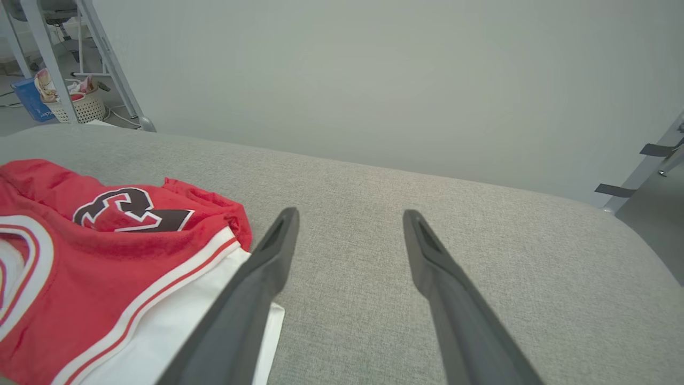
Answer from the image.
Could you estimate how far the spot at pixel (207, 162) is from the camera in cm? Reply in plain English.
It's 37.4 cm away.

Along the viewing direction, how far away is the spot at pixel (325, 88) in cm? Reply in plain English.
About 52.7 cm from the camera.

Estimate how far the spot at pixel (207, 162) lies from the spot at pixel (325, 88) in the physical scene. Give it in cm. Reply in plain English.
Around 27.7 cm.

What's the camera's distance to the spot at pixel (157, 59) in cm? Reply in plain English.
Looks like 61.5 cm.

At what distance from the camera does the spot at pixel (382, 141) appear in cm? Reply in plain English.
About 55.8 cm from the camera.

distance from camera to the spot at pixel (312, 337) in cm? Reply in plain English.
Roughly 19.3 cm from the viewpoint.

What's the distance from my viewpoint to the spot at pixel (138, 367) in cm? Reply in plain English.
Somewhere near 16.9 cm.

